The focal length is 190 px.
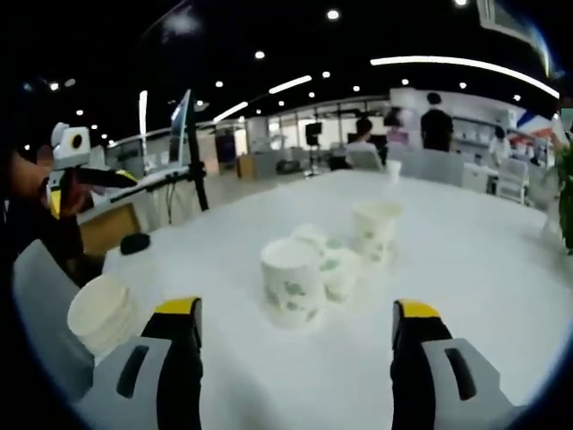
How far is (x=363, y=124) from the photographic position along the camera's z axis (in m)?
2.10

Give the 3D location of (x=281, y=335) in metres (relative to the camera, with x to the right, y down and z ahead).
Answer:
(-0.012, 0.114, 0.156)

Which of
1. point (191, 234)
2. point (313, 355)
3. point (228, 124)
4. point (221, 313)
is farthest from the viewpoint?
point (228, 124)

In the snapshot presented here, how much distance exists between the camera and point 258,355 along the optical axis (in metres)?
0.14

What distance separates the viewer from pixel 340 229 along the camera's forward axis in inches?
14.36

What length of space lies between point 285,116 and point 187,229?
6.80 m

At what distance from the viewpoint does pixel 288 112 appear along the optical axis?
239.40 inches

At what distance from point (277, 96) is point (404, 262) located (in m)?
7.10

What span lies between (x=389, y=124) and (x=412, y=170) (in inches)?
93.41

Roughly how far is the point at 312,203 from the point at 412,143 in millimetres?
3136

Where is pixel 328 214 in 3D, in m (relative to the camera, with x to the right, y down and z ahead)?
(0.080, -0.005, 0.445)

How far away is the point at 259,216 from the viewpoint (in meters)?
0.47

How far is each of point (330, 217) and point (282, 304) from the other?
29.6 cm

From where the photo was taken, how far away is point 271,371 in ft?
0.39

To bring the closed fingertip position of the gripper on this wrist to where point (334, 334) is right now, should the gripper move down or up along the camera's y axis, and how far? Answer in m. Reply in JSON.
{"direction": "down", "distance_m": 0.056}

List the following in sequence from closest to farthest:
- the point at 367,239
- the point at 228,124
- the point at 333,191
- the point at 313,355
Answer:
the point at 313,355
the point at 367,239
the point at 333,191
the point at 228,124

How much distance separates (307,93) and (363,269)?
705.6cm

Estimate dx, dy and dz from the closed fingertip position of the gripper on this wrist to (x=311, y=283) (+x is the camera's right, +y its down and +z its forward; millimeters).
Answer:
(4, 3, 32)

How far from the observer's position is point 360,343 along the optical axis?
0.451ft

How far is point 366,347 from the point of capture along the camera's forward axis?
0.13m

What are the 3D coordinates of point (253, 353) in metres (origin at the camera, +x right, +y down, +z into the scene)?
(-0.036, 0.123, 0.136)

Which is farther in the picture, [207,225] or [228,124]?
[228,124]

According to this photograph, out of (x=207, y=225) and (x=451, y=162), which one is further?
(x=451, y=162)

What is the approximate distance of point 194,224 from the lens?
0.45 metres

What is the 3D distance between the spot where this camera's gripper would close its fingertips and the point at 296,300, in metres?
0.04

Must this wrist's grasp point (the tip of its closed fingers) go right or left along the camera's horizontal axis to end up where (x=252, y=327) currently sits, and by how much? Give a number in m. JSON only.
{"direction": "left", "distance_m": 0.054}

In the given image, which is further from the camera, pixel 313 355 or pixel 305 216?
pixel 305 216
